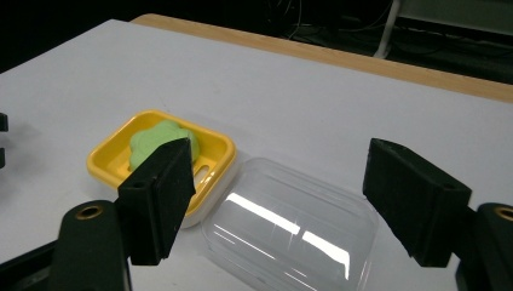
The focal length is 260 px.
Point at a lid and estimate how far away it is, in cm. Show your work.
Position in the image: (289, 228)
Opposite edges: (219, 206), (367, 266)
Apparent size = sqrt((367 - 219)**2 + (266 - 206)**2) = 160 px
Physical size ~ 13.2 cm
Distance = focal length * physical size / apparent size = 260 * 13.2 / 160 = 21.4 cm
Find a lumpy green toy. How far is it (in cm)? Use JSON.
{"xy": [166, 131], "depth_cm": 25.1}
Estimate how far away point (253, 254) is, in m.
0.214
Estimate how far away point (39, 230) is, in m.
0.242
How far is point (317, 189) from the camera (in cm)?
24.8
